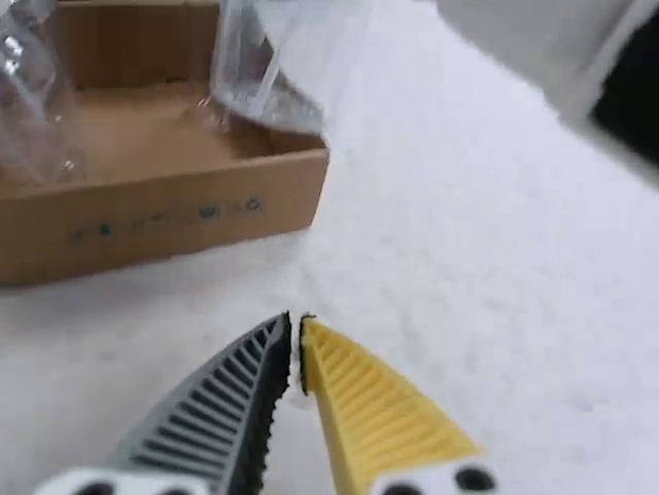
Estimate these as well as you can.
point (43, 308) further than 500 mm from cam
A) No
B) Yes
A) No
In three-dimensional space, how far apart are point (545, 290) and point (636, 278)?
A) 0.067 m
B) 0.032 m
A) 0.067 m
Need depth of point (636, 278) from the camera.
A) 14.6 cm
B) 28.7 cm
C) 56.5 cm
B) 28.7 cm
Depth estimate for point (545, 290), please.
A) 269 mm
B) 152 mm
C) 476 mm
A) 269 mm
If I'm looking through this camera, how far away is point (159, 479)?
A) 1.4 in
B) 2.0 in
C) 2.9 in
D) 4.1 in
C) 2.9 in
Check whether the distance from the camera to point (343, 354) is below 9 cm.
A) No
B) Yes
A) No
